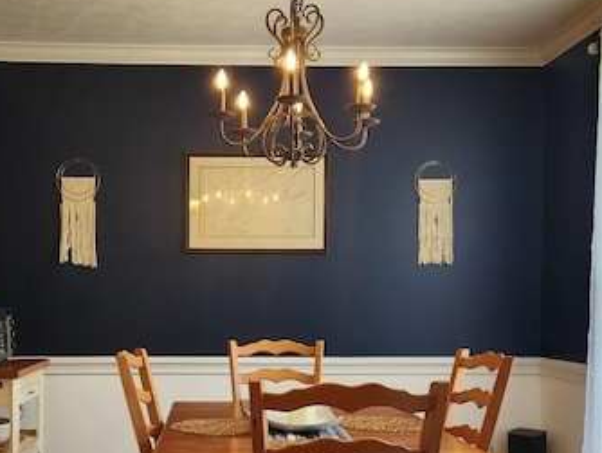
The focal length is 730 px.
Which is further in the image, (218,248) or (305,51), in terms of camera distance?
(218,248)

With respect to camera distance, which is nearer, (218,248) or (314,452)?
(314,452)

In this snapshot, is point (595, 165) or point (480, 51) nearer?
point (595, 165)

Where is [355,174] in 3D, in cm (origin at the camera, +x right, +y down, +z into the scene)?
(32, -31, 457)

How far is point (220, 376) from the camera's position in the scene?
14.1 ft

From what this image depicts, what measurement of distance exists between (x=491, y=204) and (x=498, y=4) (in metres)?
1.21

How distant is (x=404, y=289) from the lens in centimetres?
455

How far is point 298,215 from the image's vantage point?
448cm

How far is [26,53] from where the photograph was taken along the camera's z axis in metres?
4.31

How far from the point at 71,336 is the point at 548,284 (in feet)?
9.49

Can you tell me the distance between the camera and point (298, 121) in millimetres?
2742

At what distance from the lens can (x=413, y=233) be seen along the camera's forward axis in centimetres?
458

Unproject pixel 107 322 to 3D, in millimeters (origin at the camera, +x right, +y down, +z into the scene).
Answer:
(-1170, 575, 4262)

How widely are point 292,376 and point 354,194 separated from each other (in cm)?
155

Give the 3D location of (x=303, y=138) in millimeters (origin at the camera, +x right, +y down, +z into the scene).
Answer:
(3, -339, 2897)

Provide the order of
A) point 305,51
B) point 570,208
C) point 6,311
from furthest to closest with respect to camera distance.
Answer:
point 570,208, point 6,311, point 305,51

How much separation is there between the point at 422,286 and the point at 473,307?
34 cm

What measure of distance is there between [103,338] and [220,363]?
725 mm

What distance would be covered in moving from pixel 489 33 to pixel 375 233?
1296mm

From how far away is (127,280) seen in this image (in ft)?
14.1

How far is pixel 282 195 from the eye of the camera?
14.7ft

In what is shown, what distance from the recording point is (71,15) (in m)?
3.89

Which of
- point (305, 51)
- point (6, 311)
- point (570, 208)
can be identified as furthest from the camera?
point (570, 208)
